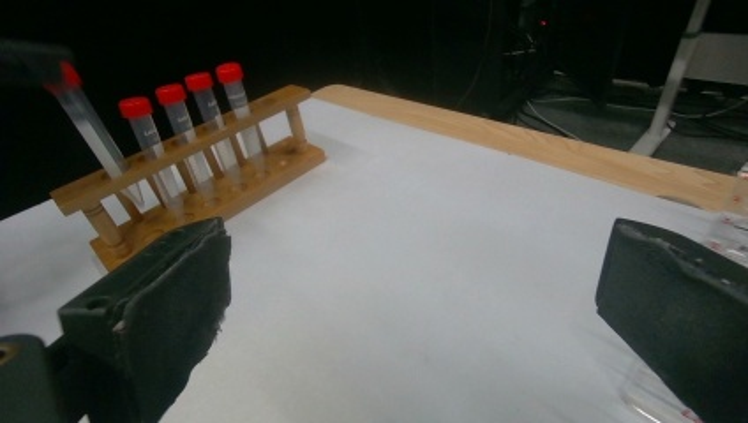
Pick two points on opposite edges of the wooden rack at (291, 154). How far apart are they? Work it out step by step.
Actual span ~ 21.8 cm
Edges: (91, 225), (304, 131)
Span in the image = sqrt((304 - 91)**2 + (225 - 131)**2) = 233 px
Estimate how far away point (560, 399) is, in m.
0.211
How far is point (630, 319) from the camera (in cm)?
7.9
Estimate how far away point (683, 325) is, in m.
0.068
